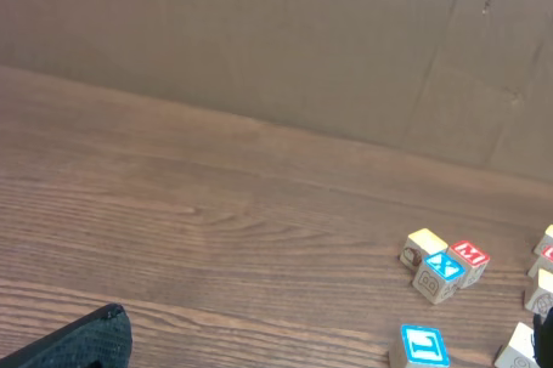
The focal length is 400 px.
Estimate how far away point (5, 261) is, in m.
0.283
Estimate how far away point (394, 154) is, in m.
0.611
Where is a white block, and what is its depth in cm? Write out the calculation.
Position in the image: (419, 361)
Edge pixels: (389, 358), (449, 358)
Span in pixels = 449 − 389 = 60 px
Actual span ≈ 4.1 cm
Depth = focal length × actual span ÷ span in pixels = 400 × 4.1 ÷ 60 = 27.3 cm
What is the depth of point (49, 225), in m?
0.322
